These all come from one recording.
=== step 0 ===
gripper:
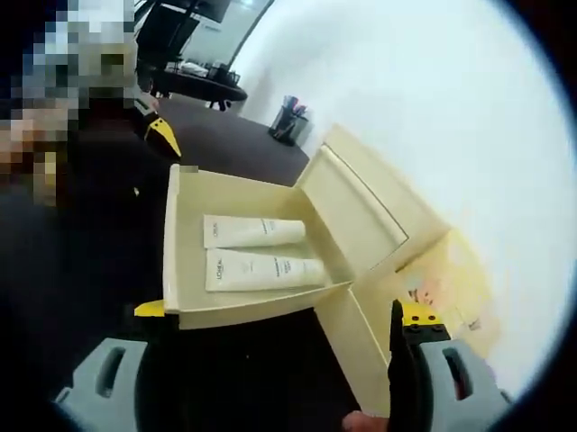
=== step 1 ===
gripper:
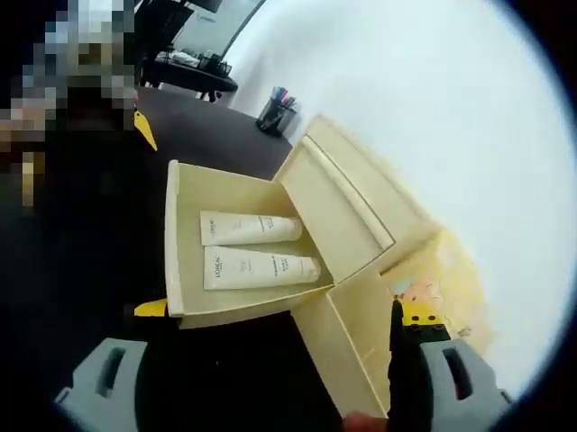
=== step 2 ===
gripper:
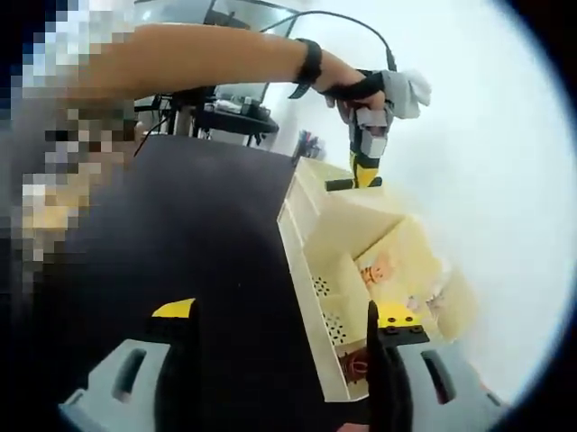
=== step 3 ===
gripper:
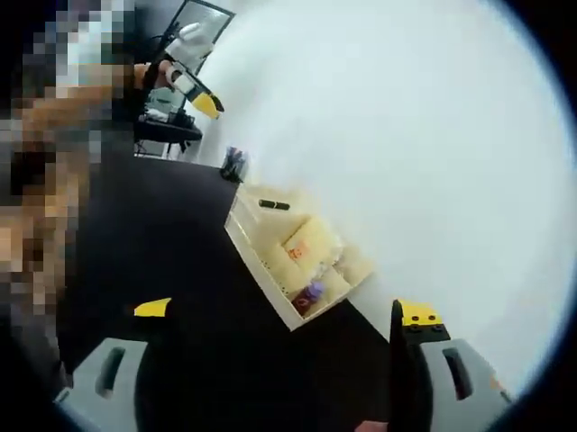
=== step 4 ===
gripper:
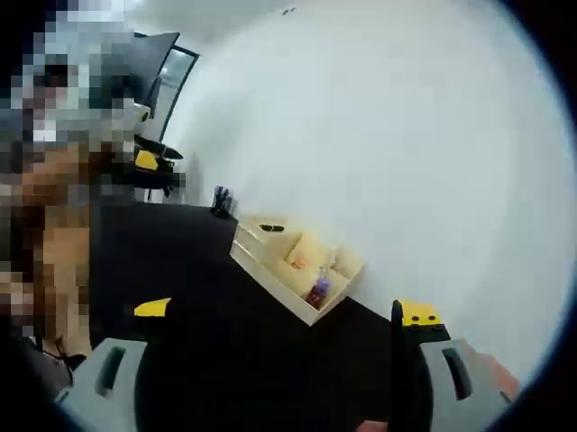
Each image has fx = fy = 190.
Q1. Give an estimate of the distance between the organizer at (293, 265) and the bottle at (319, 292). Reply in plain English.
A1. My estimate is 15.4 cm.

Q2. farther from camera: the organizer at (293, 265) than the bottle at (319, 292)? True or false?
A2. true

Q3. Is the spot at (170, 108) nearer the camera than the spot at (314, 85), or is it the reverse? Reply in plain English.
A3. The spot at (314, 85), I think.

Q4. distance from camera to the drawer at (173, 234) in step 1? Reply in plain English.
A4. About 9.5 cm from the camera.

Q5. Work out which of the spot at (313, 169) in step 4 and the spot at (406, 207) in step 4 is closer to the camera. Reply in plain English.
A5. The spot at (406, 207) in step 4 is nearer the lens.

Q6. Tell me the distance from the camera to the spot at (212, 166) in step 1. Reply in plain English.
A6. Its depth is about 26.4 cm.

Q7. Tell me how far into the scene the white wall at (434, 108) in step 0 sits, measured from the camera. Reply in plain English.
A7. 25.5 cm.

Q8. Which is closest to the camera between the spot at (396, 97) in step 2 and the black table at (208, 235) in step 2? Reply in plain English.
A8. The closer one is the spot at (396, 97) in step 2.

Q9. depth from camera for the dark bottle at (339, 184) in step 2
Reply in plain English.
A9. Its depth is about 28.8 cm.

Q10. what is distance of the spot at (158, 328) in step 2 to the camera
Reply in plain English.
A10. Roughly 6.5 cm.

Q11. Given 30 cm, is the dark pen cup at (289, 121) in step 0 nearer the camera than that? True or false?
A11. false

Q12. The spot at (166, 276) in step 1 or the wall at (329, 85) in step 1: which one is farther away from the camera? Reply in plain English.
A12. The wall at (329, 85) in step 1, by depth.

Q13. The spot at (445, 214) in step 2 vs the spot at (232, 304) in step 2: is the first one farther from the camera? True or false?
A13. true

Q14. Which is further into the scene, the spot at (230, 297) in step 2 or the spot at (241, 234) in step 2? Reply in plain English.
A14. The spot at (241, 234) in step 2 is farther.

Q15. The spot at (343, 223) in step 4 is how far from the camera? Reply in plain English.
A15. The spot at (343, 223) in step 4 sits about 61.8 cm away.

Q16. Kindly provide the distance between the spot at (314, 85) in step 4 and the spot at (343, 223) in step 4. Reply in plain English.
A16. Roughly 60.3 cm in a straight line.

